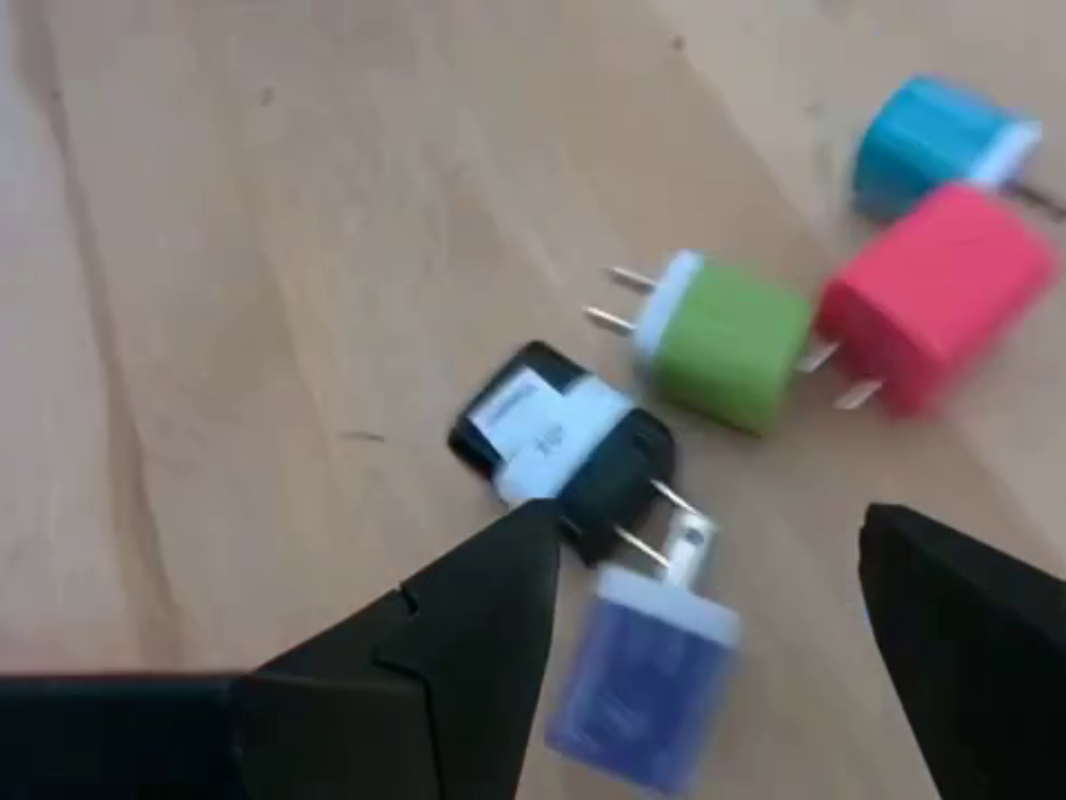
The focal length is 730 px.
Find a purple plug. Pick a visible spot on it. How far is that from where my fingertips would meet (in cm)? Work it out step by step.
Where the fingertips would meet: pixel (706, 529), depth ~ 10.9 cm
Purple plug: pixel (634, 665), depth ~ 12.7 cm
Ahead = object depth - fingertip depth = 12.7 - 10.9 = 1.8 cm
Right of the fingertips ~ -1.1 cm
Down from the fingertips ~ 2.7 cm
Total distance = sqrt(ahead**2 + right**2 + down**2) = sqrt(1.8**2 + (-1.1)**2 + 2.7**2) = 3.4 cm
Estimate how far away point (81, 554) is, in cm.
16.2
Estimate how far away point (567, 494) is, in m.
0.130
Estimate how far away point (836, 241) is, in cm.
17.5
